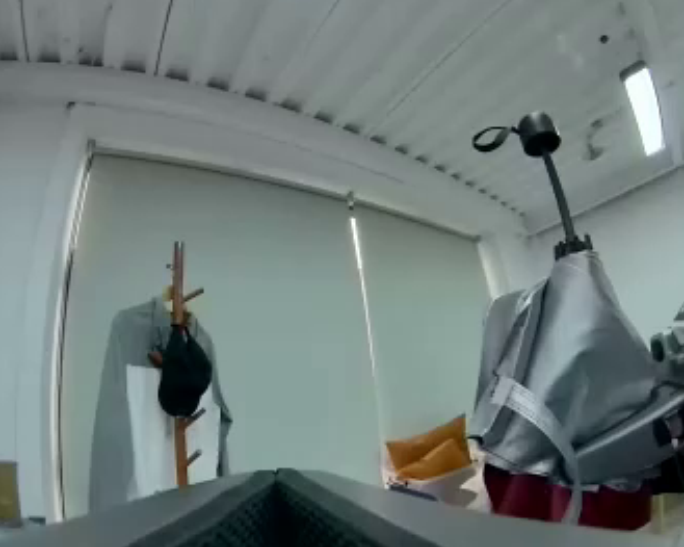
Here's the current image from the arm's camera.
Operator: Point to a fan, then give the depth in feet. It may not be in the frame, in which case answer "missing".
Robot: missing
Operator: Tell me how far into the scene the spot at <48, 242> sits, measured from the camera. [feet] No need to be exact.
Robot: 3 feet.
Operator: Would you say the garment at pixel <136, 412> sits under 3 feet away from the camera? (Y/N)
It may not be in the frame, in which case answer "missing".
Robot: Y.
